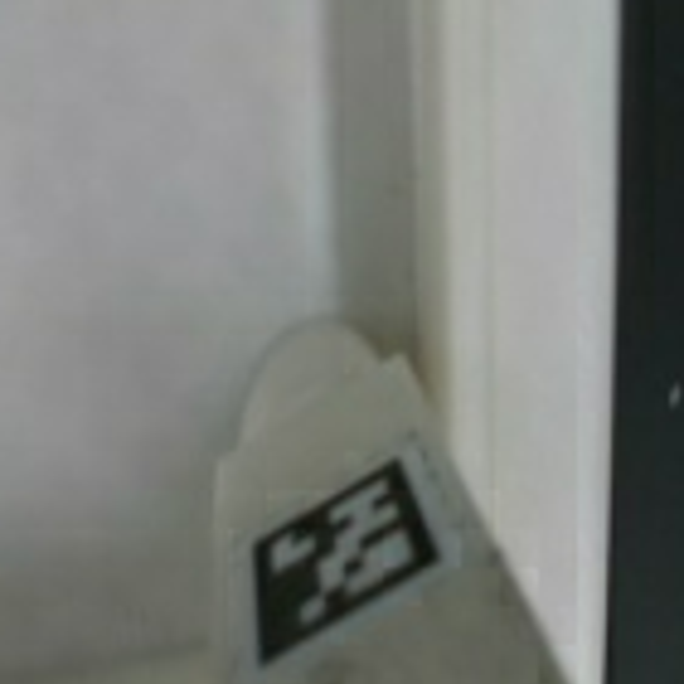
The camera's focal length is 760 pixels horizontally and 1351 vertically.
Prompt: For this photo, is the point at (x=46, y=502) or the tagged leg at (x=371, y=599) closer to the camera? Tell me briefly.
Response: the tagged leg at (x=371, y=599)

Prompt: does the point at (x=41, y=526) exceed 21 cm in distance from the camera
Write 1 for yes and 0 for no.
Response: 0

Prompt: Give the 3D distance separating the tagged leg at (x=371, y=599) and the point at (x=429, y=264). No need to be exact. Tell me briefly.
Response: Somewhere around 6 cm.

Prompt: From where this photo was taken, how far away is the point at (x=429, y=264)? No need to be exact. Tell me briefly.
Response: Depth: 13 cm.

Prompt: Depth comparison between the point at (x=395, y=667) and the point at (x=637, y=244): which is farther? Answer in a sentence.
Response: The point at (x=637, y=244) is further.

